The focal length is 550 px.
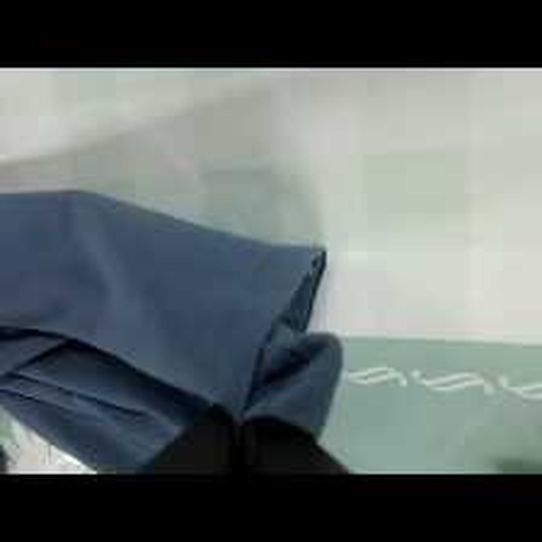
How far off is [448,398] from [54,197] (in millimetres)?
223

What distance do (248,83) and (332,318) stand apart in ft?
0.37

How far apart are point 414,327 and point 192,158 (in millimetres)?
131

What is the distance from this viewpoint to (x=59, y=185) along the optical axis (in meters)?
0.31

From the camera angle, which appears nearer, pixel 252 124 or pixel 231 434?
pixel 231 434

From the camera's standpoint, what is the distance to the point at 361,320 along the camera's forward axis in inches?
10.13

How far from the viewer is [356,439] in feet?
0.92

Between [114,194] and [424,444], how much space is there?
0.20 m

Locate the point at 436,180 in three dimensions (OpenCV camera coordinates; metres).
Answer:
(0.081, -0.049, 0.223)

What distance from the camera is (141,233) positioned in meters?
0.27

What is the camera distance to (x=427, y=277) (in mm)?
237

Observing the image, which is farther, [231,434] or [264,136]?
[264,136]

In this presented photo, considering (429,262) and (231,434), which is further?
(429,262)

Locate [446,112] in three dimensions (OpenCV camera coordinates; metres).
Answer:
(0.081, -0.073, 0.214)

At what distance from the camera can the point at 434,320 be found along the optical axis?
0.794 ft

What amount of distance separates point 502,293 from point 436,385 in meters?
0.05

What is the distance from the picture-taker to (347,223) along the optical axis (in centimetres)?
24.5

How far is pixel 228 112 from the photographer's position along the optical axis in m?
0.25

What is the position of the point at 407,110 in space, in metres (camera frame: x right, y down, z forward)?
(0.068, -0.076, 0.220)

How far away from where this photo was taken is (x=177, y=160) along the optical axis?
27.2 centimetres
